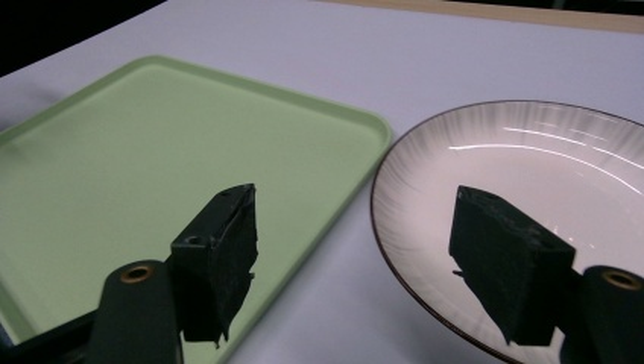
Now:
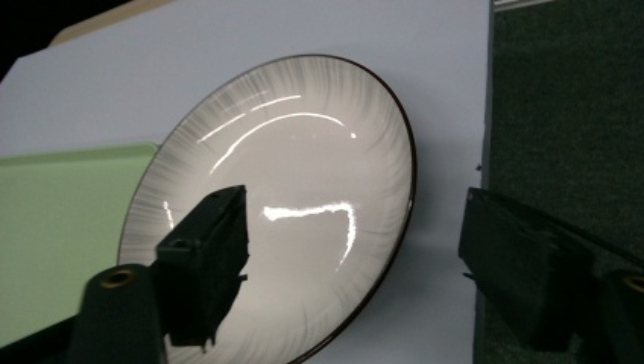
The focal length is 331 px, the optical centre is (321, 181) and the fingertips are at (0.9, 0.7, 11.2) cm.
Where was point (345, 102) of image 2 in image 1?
[635, 168]
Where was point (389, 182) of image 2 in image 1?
out of view
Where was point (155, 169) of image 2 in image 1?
[407, 142]
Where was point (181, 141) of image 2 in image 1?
[434, 129]
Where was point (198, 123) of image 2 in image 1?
[454, 119]
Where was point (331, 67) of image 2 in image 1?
[637, 134]
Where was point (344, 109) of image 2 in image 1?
[632, 174]
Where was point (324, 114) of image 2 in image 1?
[602, 168]
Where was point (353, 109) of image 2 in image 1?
out of view
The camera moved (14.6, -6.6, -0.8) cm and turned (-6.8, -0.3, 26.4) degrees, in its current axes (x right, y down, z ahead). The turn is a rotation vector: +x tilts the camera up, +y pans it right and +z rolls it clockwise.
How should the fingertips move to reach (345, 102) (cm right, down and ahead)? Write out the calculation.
In image 1: (635, 168)
Lens distortion: small
With the camera's turn undone = (635, 168) rotated by (6.8, 0.3, -26.4) degrees = (601, -16)
Shift in x = 601 − 345 = 256 px
Pixels from centre = 601 − 321 = 280 px
Depth = (focal length × move right − pixels from centre × move ahead) / shift = (331 × 14.6 − 280 × (-0.8)) / 256 = (4832.6 − (-224)) / 256 = 5056.6 / 256 = 19.8 cm
Right of the camera = (x − centre x) × depth / focal length = (345 − 321) × 19.8 / 331 = 1.4 cm
Down from the camera = (y − centre y) × depth / focal length = (102 − 181) × 19.8 / 331 = -4.7 cm
Offset = (right, down, depth) − fingertips = (1.4, -4.7, 19.8) − (0.9, 0.7, 11.2) = (0.5, -5.4, 8.6) cm
Would closing now pinch that exact spot? no
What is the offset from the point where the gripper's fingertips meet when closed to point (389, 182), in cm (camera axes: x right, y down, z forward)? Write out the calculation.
In image 1: out of view, so can't triangulate
Depth by eye ≈ 16.1 cm
Right of the camera = (x − centre x) × depth / focal length = (389 − 321) × 16.1 / 331 = 3.3 cm
Down from the camera = (y − centre y) × depth / focal length = (182 − 181) × 16.1 / 331 = 0.0 cm
Offset = (right, down, depth) − fingertips = (3.3, 0.0, 16.1) − (0.9, 0.7, 11.2) = (2.4, -0.7, 4.9) cm
Would closing now pinch that exact spot? no
